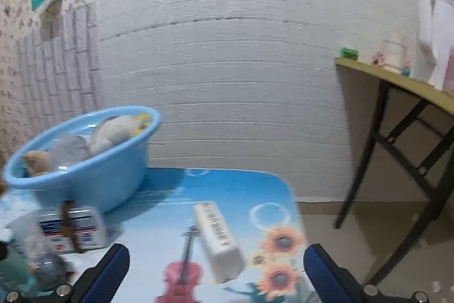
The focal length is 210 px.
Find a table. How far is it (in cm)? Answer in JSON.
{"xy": [164, 227], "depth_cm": 23.8}
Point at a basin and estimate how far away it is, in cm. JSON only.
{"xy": [81, 164], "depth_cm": 16.9}
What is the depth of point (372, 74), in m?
0.379
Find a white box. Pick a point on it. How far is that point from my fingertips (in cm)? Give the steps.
Where the fingertips would meet: pixel (218, 241), depth ≈ 12.9 cm
White box: pixel (219, 242), depth ≈ 16.0 cm
Forward = object depth - fingertip depth = 16.0 - 12.9 = 3.1 cm
Right of the fingertips ≈ 0.1 cm
Down from the fingertips ≈ 0.9 cm
Total distance = √(forward² + right² + down²) = √(3.1² + 0.1² + 0.9²) = 3.2 cm
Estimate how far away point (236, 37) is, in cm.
58.4
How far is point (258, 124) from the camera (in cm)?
76.7
